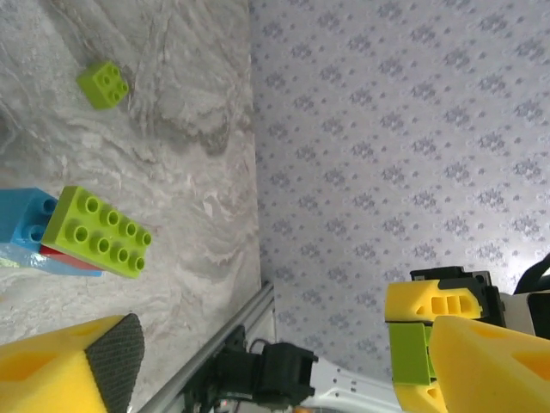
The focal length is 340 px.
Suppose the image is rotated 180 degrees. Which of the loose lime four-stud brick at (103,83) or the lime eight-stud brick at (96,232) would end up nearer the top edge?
the lime eight-stud brick
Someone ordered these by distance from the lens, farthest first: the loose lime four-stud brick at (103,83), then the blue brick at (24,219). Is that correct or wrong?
correct
